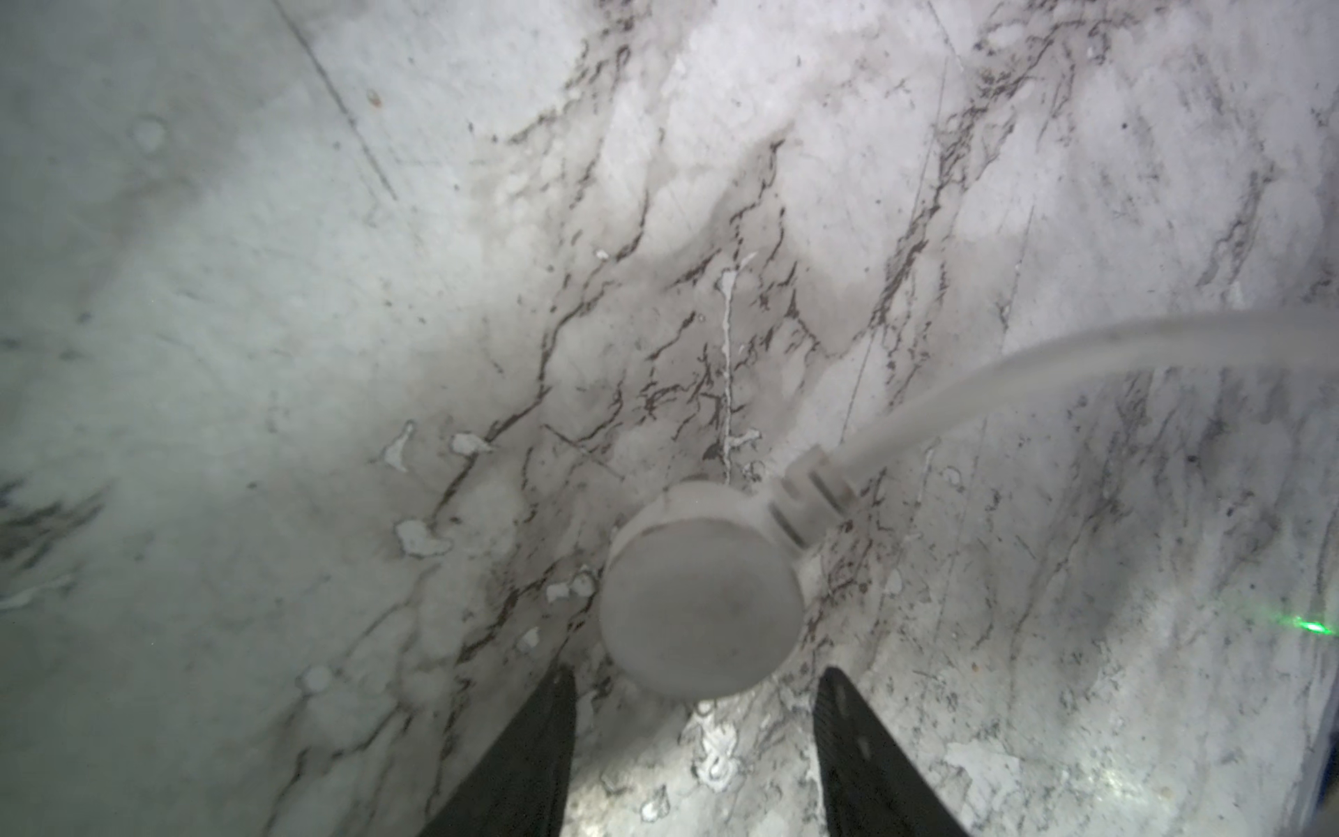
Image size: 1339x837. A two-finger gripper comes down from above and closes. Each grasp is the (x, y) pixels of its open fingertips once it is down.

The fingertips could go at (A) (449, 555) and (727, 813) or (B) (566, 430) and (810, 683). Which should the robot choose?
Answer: B

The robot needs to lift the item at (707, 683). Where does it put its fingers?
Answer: [[591, 727], [758, 482]]

